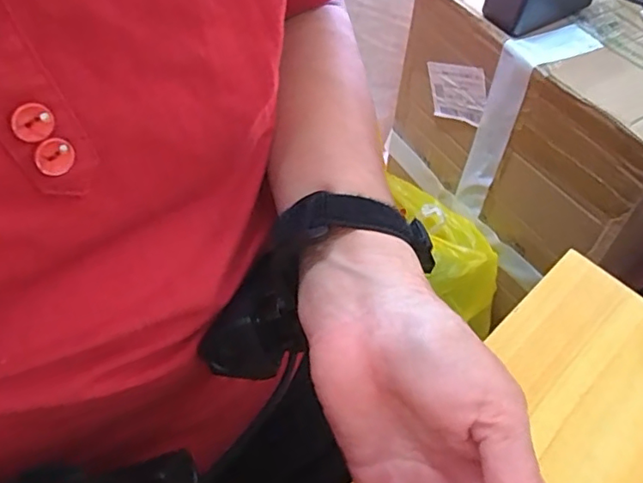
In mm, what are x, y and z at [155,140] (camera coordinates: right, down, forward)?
(-64, -40, 227)

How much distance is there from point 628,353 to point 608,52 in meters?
0.362

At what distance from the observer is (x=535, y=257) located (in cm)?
65.2

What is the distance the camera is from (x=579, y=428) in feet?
0.959

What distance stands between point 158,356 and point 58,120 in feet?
0.350

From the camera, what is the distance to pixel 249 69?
245mm

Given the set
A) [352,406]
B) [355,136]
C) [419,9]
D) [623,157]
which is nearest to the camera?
[352,406]

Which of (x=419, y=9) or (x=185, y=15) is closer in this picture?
(x=185, y=15)

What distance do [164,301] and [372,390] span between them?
3.83 inches

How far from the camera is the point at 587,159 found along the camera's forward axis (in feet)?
1.725

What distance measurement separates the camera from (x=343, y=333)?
0.736ft

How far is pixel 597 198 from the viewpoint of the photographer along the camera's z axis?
21.20 inches

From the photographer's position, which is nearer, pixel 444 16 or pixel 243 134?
pixel 243 134

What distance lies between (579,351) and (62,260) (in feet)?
0.890

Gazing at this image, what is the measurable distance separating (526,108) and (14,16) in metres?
0.489

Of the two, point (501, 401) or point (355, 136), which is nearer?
point (501, 401)

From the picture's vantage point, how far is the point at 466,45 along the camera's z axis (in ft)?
1.965

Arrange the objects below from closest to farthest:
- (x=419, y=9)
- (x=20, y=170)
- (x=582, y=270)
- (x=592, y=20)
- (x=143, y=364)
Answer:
(x=20, y=170) → (x=143, y=364) → (x=582, y=270) → (x=592, y=20) → (x=419, y=9)

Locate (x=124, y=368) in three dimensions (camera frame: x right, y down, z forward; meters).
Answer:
(-0.081, 0.052, 0.246)

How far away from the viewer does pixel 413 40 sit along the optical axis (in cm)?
67.6

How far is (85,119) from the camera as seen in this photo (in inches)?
8.07

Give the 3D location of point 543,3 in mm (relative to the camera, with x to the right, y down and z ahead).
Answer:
(228, -243, 552)

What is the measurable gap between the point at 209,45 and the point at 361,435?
0.167 meters
